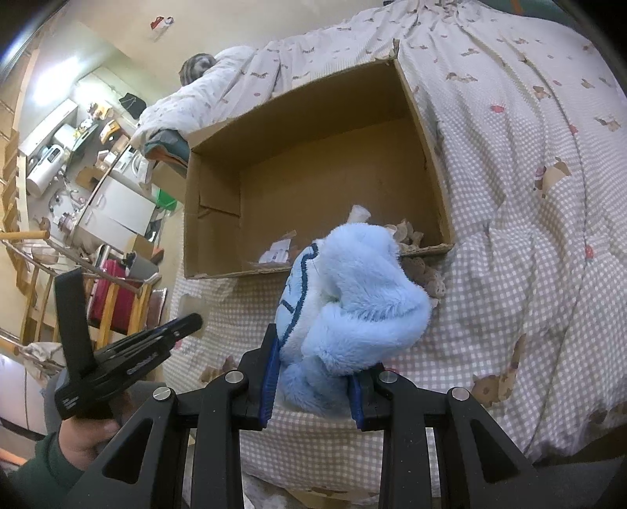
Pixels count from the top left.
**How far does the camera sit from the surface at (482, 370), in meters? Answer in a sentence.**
The surface at (482, 370) has a depth from the camera of 0.147 m.

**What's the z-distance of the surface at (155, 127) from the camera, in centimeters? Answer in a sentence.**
From the lens, the surface at (155, 127) is about 48.1 cm away.

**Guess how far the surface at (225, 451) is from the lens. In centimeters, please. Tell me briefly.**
The depth of the surface at (225, 451) is 4.5 cm.

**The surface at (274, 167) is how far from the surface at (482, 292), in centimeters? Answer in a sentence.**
A straight line from the surface at (482, 292) to the surface at (274, 167) would be 30.9 cm long.

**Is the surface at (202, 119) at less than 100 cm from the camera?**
yes

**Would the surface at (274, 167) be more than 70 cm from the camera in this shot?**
no

